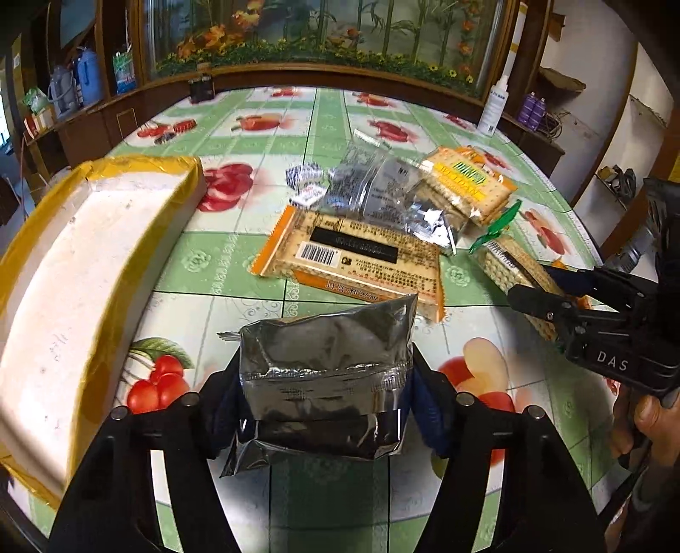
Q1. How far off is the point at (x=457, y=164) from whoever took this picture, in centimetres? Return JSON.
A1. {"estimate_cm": 20.8}

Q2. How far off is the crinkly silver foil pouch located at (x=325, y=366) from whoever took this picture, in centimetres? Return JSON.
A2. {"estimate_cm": 9.3}

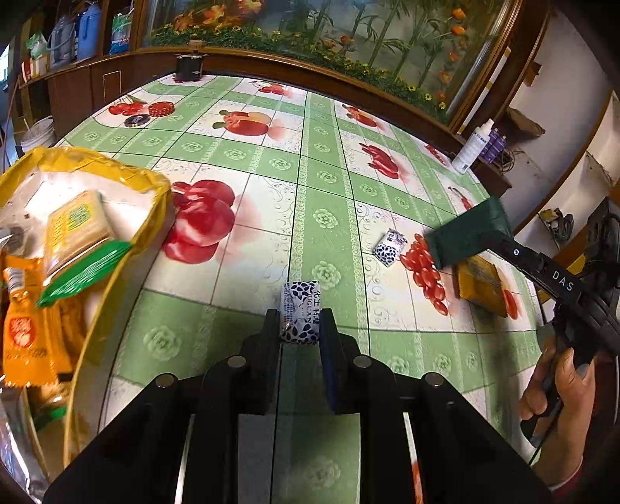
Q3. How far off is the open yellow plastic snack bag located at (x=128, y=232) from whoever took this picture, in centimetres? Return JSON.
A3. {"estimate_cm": 13.9}

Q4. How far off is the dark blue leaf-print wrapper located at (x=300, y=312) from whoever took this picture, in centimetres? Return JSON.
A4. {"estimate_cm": 12.0}

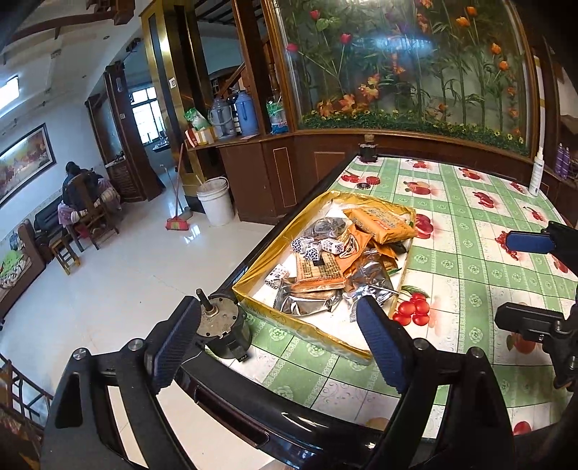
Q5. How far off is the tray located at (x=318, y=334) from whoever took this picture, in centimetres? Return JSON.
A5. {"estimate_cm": 20.5}

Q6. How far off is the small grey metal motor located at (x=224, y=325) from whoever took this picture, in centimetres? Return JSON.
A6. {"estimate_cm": 21.5}

